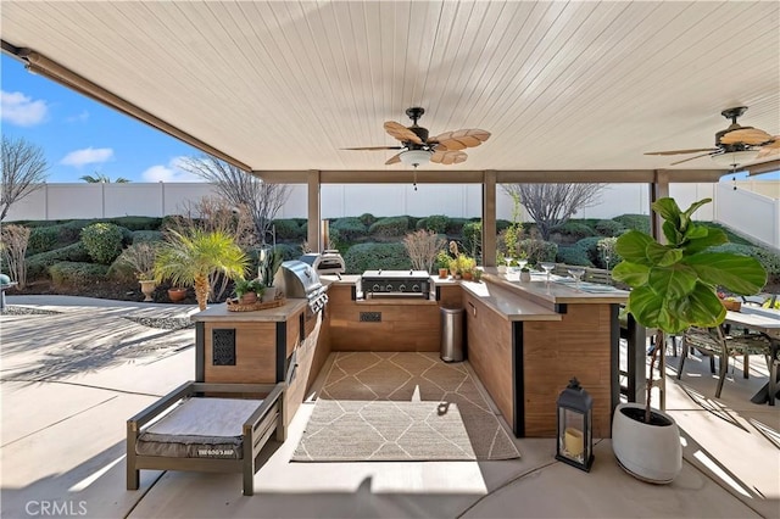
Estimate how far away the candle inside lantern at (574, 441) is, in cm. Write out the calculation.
Endpoints: (573, 427), (574, 458)
Real span ≈ 20.0 cm
Span in the image = √((574 − 573)² + (458 − 427)²) = 31 px
Focal length ≈ 310 px
Depth = focal length × real span ÷ span in the image = 310 × 20.0 ÷ 31 = 200.0 cm
